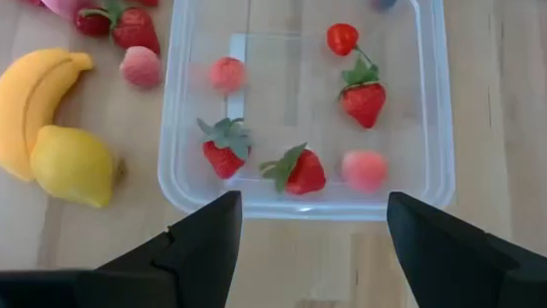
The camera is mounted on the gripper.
[request] From this vantage point, how far off is the yellow banana seen at (20, 107) in cm? No need to be exact.
[reply] Somewhere near 21 cm.
[request] Looking at this photo, what's the depth of the lemon seen at (76, 166) in cm? No need to be exact.
[reply] It's about 21 cm away.
[request] Estimate depth: the spot at (477, 198). In cm, please. No need to be exact.
[reply] Around 26 cm.
